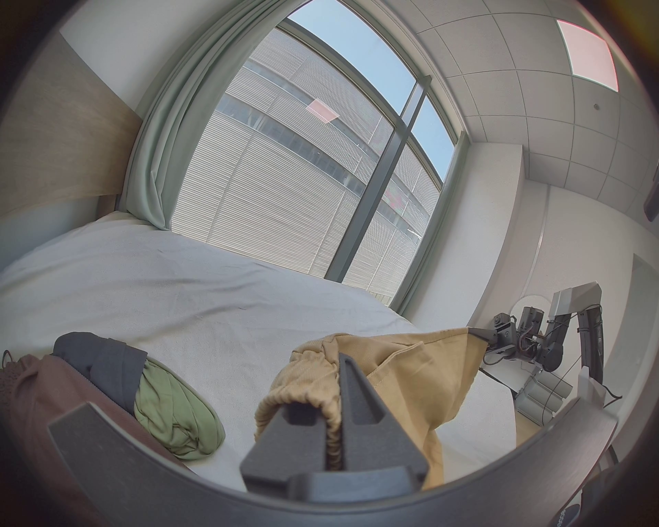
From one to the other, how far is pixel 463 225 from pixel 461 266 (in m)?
0.505

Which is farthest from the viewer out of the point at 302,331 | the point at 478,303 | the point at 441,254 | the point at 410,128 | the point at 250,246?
the point at 441,254

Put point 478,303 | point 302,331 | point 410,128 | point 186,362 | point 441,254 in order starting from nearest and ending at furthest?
point 186,362 → point 302,331 → point 410,128 → point 478,303 → point 441,254

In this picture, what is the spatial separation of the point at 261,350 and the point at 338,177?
1.350 meters

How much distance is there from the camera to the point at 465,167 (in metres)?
1.891

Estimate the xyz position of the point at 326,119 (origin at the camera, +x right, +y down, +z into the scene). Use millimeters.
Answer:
(-21, -1090, 1110)

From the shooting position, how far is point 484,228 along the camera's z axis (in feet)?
5.343

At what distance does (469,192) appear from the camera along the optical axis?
5.944 ft

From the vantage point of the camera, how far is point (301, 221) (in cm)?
130.7

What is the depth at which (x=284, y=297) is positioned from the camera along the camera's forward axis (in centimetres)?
72.6

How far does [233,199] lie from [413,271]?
1919mm

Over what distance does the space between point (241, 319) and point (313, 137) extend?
4.158ft

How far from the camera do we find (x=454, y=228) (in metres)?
1.874

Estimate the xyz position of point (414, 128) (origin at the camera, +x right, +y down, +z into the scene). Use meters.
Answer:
(0.931, -1.473, 1.528)

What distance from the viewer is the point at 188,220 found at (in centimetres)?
86.1

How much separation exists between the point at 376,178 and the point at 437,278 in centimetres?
133.5

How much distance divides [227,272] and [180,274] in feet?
0.724

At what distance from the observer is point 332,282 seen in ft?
4.723

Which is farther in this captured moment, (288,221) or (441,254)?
(441,254)

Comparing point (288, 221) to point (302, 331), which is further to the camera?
point (288, 221)

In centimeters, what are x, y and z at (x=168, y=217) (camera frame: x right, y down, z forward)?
(-85.6, -25.0, 73.0)

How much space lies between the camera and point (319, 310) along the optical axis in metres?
0.771

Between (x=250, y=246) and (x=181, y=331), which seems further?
(x=250, y=246)
